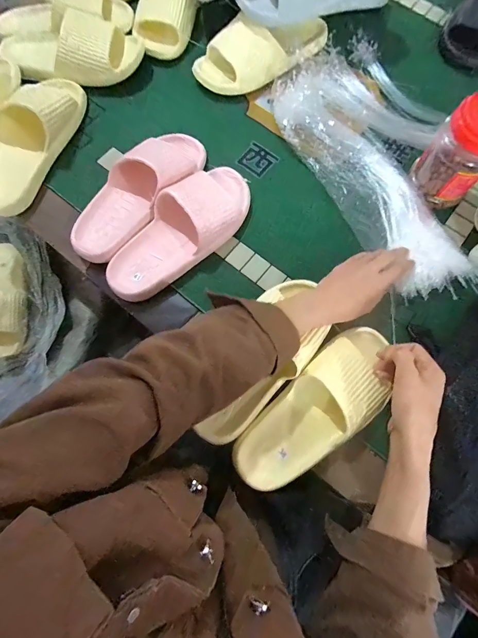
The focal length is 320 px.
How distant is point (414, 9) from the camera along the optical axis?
0.660m

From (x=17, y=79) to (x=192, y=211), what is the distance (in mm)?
450

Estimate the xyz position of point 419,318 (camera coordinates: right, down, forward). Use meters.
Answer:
(0.264, 0.000, 0.473)

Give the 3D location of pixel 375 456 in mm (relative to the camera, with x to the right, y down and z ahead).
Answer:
(181, 181, 426)

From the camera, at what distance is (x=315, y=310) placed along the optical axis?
40.9 centimetres

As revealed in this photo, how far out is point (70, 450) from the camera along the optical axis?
0.676 ft

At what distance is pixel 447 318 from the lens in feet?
1.545

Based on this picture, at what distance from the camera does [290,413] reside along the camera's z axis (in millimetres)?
420

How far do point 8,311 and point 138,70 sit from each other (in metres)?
0.505

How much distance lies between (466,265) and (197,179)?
1.402 feet

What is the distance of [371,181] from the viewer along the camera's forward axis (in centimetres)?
52.5

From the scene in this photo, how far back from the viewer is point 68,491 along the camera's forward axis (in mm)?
197

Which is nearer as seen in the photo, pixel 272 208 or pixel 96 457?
pixel 96 457

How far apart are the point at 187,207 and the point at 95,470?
349mm

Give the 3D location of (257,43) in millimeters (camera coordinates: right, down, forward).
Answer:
(32, -466, 545)

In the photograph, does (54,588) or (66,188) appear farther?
(66,188)

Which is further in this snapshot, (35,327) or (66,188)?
(35,327)

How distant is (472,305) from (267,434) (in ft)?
1.147

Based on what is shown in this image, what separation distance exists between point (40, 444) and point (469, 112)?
585 mm

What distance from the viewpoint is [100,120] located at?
0.565 meters

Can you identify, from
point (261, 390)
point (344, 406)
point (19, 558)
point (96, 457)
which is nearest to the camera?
point (19, 558)

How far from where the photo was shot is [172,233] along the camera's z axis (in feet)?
1.605

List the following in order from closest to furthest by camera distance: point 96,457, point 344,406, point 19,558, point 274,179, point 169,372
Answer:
point 19,558 → point 96,457 → point 169,372 → point 344,406 → point 274,179
